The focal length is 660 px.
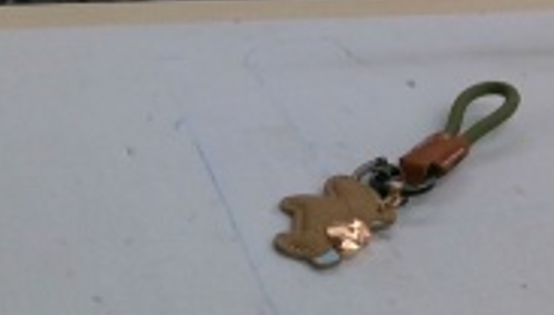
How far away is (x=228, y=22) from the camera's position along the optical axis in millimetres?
435

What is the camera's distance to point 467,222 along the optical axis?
0.300 metres

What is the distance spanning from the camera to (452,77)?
416 mm

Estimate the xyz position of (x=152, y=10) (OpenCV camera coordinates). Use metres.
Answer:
(-0.092, -0.109, 0.478)

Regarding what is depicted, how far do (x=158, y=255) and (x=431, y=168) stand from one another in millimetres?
133

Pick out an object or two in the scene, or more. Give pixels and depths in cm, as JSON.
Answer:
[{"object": "brown bear-shaped tag", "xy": [340, 219], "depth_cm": 28.2}]

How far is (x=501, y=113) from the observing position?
13.89 inches

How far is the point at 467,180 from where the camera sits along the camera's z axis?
328 millimetres

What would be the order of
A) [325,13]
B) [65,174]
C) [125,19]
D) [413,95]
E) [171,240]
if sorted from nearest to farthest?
[171,240]
[65,174]
[413,95]
[125,19]
[325,13]

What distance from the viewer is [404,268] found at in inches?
10.70

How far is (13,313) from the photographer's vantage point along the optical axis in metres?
0.224

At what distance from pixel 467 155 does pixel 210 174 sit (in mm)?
135

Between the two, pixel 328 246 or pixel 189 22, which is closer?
pixel 328 246

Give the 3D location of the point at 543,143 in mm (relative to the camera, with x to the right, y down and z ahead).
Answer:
(143, -8, 366)

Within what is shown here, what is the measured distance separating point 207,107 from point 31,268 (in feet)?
0.448

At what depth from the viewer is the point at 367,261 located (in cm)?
27.1

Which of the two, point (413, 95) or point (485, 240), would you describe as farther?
point (413, 95)
